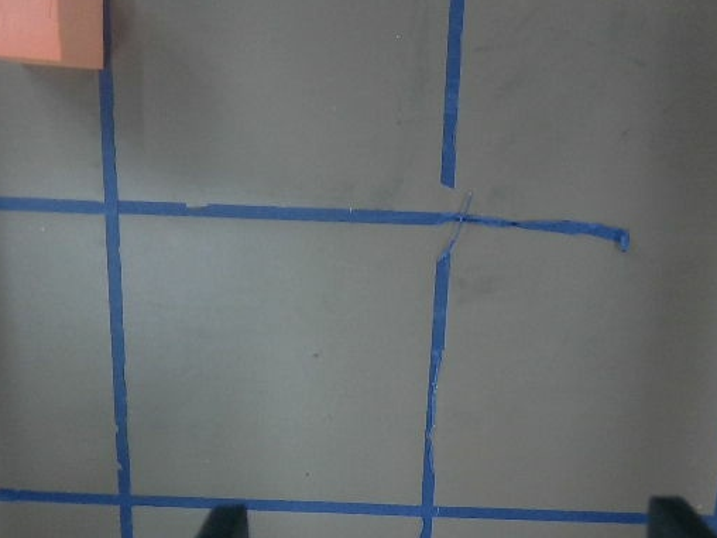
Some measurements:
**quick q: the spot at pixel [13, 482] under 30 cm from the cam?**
No

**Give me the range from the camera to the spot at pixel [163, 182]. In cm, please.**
48.6

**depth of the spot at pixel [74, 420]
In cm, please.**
52.8

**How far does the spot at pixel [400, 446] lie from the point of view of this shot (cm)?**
51.7

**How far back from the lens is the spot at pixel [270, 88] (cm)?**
46.8

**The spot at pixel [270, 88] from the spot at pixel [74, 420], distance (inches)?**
11.9

